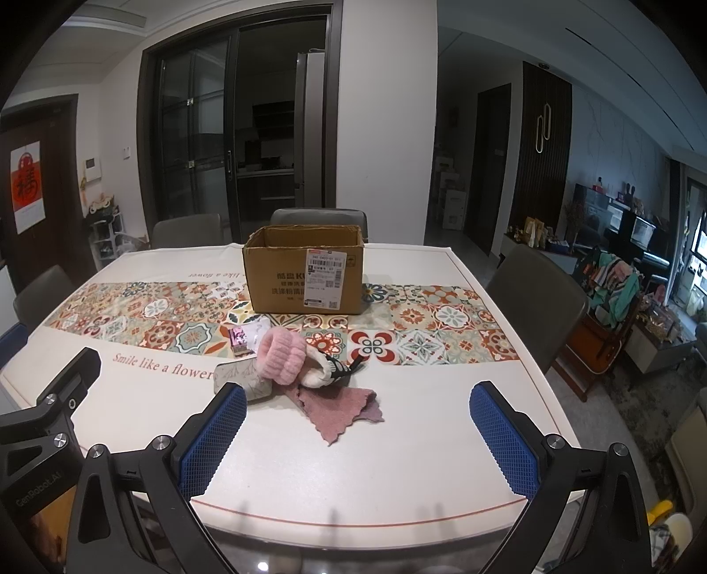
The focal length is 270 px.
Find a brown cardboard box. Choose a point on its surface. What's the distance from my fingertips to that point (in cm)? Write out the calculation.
Where the fingertips would meet: at (359, 379), depth ≈ 12.9 cm
Brown cardboard box: at (276, 252), depth ≈ 48.9 cm
Ahead = object depth − fingertip depth = 48.9 − 12.9 = 36.0 cm
Right of the fingertips ≈ -15.3 cm
Down from the fingertips ≈ -13.4 cm
Total distance = √(ahead² + right² + down²) = √(36.0² + (-15.3)² + (-13.4)²) = 41.3 cm
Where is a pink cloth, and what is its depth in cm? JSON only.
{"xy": [283, 349], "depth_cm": 35.3}
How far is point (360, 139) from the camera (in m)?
1.428
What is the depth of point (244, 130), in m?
3.114
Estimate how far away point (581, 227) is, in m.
2.092
